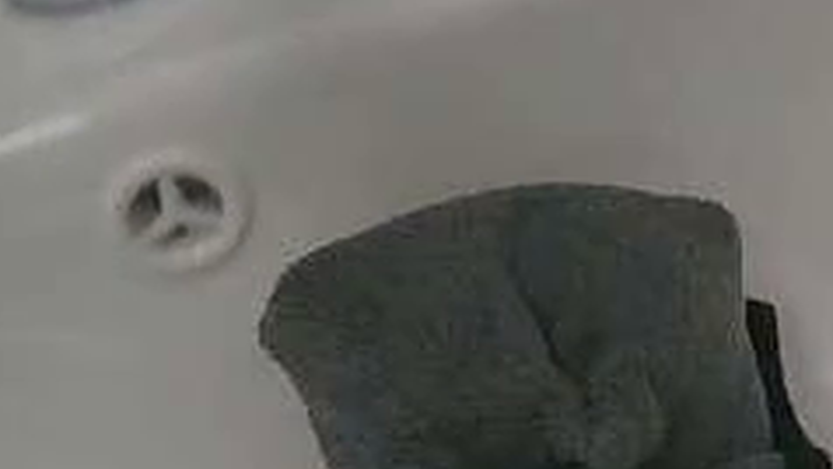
Edge to edge, the drain spans 0.024 metres.
The small dark grey soft towel sits 0.214 metres from the camera.
The camera sees the drain at a depth of 0.256 metres.
